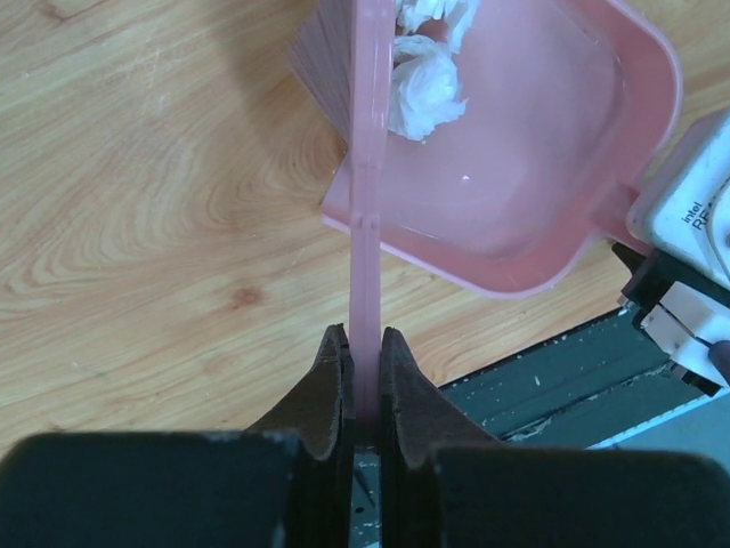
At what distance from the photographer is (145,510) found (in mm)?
30

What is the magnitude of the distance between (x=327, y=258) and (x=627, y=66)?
173 mm

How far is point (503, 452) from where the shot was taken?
0.032m

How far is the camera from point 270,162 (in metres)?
0.226

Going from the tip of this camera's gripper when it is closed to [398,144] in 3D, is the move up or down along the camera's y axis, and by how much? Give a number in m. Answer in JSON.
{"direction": "up", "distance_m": 0.080}

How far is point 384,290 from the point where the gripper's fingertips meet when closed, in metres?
0.123

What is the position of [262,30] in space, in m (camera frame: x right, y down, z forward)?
(-0.041, -0.098, 0.200)

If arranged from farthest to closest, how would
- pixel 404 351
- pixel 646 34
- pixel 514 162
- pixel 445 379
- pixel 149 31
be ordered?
1. pixel 445 379
2. pixel 514 162
3. pixel 646 34
4. pixel 149 31
5. pixel 404 351

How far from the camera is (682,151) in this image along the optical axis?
13.4 centimetres

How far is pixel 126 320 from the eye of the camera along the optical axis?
0.248 m

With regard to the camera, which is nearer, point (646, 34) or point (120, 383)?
point (646, 34)

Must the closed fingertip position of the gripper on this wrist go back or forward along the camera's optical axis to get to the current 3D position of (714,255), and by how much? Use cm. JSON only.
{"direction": "back", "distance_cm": 2.5}

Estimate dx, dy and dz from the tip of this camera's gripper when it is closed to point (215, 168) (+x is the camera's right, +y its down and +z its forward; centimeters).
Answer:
(-6.8, -6.6, 7.2)

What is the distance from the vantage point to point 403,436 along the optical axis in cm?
7.1

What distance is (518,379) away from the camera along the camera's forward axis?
0.325 meters

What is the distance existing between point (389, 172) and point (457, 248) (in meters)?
0.057

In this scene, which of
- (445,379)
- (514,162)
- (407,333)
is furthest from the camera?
(445,379)

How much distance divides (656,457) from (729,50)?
0.979ft

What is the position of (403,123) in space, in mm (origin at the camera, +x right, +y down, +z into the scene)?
(17, -64, 212)

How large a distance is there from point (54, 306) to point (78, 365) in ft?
0.120

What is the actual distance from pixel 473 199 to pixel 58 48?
0.191 meters

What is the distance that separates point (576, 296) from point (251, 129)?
0.705 feet

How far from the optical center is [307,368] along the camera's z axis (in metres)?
0.286

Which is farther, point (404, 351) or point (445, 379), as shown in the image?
point (445, 379)

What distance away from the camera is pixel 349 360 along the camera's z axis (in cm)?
11.0

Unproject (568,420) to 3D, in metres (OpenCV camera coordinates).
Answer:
(0.147, 0.106, 0.350)

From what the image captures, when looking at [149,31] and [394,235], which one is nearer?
[149,31]
